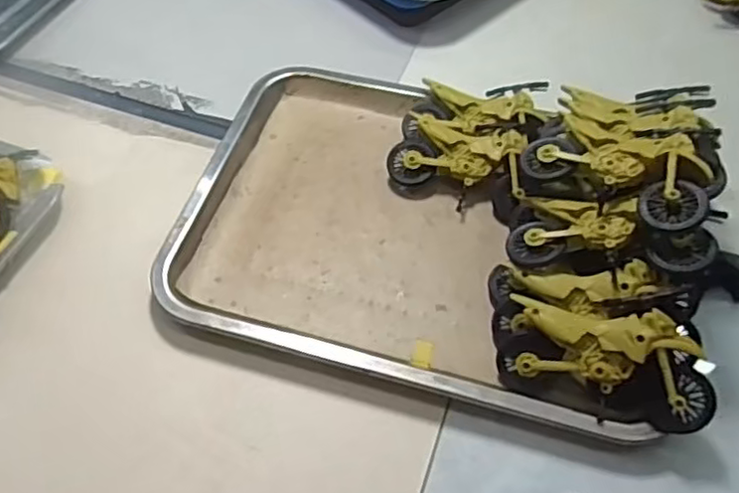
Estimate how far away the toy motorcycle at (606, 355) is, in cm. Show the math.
Edges: (497, 323), (717, 400)
Actual size ≈ 13.8 cm
Size in pixels = √((717 − 497)² + (400 − 323)²) = 233 px
Focal length ≈ 660 px
Depth = focal length × actual size / size in pixels = 660 × 13.8 / 233 = 39.1 cm
